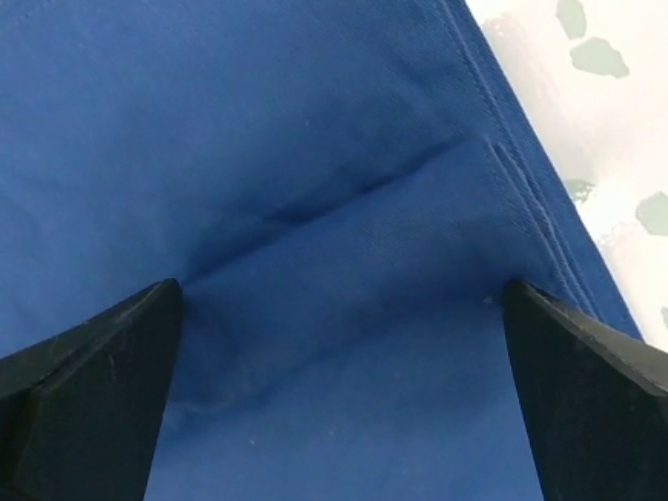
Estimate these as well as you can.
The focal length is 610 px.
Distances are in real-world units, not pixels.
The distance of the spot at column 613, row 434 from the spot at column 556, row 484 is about 3.0 cm.
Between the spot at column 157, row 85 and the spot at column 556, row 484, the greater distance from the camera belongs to the spot at column 157, row 85.
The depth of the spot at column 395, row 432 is 17.4 cm.
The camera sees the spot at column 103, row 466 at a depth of 10.6 cm.
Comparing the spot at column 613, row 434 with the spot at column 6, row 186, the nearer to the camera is the spot at column 613, row 434.
